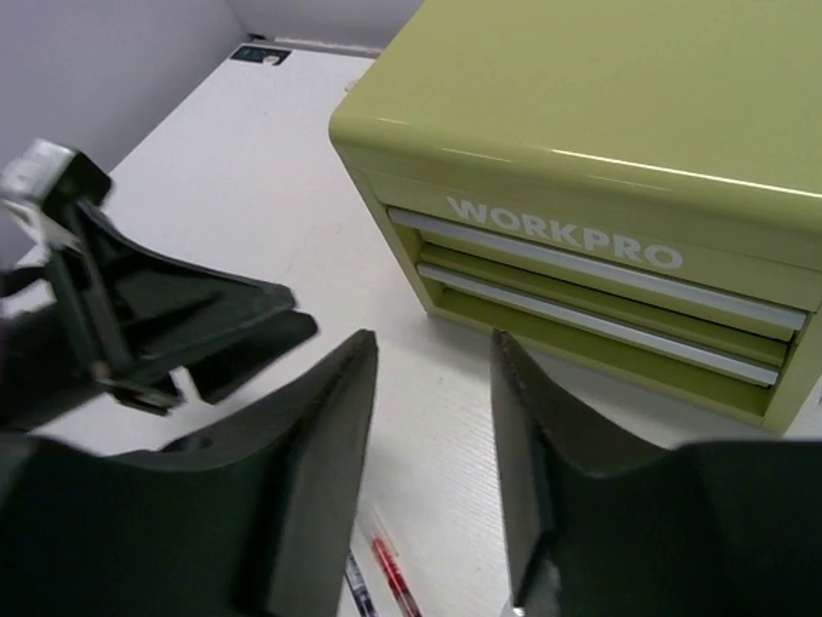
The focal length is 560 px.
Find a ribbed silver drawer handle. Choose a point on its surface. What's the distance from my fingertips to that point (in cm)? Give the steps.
Where the fingertips would meet: pixel (433, 345), depth: about 14.9 cm
Ribbed silver drawer handle: pixel (749, 309), depth: about 26.9 cm
Forward = object depth - fingertip depth = 26.9 - 14.9 = 12.0 cm
Right of the fingertips: about 14.8 cm
Down from the fingertips: about -0.4 cm
Total distance = sqrt(forward^2 + right^2 + down^2) = sqrt(12.0^2 + 14.8^2 + (-0.4)^2) = 19.1 cm
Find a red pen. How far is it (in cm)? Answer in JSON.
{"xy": [378, 542], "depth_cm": 37.9}
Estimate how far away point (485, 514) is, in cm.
37.4
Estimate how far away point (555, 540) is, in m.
0.061
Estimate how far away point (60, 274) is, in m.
0.273
